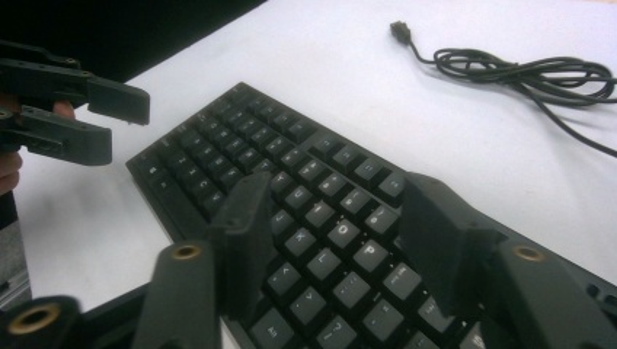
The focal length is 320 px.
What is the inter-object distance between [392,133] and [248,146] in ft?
0.354

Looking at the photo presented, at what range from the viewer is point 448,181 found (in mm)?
199

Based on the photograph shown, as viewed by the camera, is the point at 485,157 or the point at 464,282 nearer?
the point at 464,282

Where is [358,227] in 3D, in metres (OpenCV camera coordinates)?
(0.027, 0.029, 0.171)

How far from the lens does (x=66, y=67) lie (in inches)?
8.60

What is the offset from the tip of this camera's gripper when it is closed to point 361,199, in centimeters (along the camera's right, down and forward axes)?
(2.1, 0.8, 6.4)

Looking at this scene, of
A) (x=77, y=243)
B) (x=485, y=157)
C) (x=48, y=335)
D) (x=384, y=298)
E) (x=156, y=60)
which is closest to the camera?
(x=48, y=335)

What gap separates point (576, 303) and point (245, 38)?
16.98 inches

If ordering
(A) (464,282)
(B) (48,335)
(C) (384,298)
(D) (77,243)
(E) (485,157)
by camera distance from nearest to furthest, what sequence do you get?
(B) (48,335), (A) (464,282), (C) (384,298), (E) (485,157), (D) (77,243)

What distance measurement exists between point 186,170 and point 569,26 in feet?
1.126

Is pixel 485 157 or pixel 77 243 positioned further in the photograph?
pixel 77 243

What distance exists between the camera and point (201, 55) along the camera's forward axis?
0.408 meters

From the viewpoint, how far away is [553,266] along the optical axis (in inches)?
2.37

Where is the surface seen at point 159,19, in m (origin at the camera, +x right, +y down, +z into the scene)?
(-0.217, -0.227, 0.459)

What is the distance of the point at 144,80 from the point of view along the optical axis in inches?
15.70

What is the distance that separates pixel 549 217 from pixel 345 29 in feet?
0.943

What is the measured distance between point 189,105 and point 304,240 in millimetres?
231

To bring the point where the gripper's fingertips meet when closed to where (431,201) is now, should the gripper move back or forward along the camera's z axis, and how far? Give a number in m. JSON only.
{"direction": "back", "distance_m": 0.029}

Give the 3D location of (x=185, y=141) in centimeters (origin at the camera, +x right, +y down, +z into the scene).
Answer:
(-10.0, -2.7, 25.7)

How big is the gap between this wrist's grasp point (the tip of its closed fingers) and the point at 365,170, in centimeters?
8.1

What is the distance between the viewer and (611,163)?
0.180 metres

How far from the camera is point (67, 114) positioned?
8.45 inches

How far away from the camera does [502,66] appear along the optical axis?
239mm

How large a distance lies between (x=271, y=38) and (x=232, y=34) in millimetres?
73

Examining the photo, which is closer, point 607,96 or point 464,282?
point 464,282

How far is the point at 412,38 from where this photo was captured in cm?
31.9

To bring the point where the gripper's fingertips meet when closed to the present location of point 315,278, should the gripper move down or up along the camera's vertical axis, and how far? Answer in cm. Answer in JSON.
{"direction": "down", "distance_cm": 4.5}
